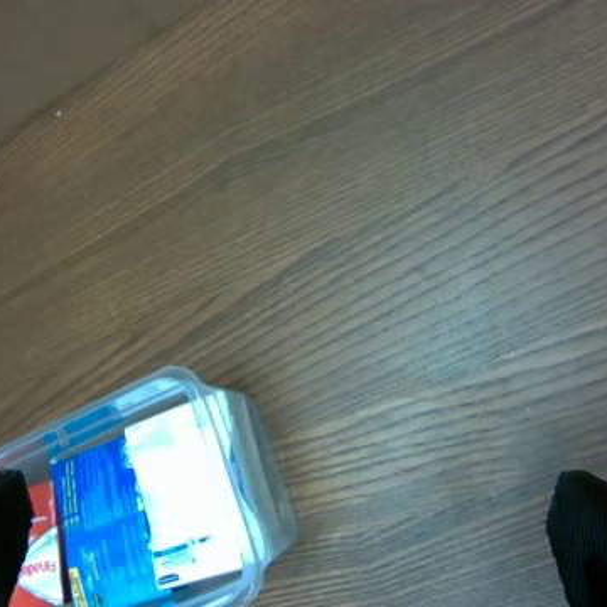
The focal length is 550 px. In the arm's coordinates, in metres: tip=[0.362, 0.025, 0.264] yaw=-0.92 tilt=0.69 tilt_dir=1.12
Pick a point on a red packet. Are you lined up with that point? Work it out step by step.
Red packet: at (44, 565)
Spot straight below the gripper: (435, 427)
Gap right in the image: about -0.279 m
Gap up in the image: about -0.106 m
Image right, in the arm's axes = (cos(yaw), sin(yaw)) = (cos(-0.92), sin(-0.92)) = (0.606, -0.796)
Image up, in the arm's axes = (-sin(yaw), cos(yaw)) = (0.796, 0.606)
Move = gap right * image right + gap up * image up = -0.279 * (0.606, -0.796) + (-0.106) * (0.796, 0.606) = (-0.253, 0.158) m
New position = tip + move = (0.362, 0.025) + (-0.253, 0.158) = (0.109, 0.183) m
Distance to move = sqrt((-0.253)^2 + 0.158^2) = 0.298 m
Lined up (within 0.02 m)? 0.298 >= 0.02, so no
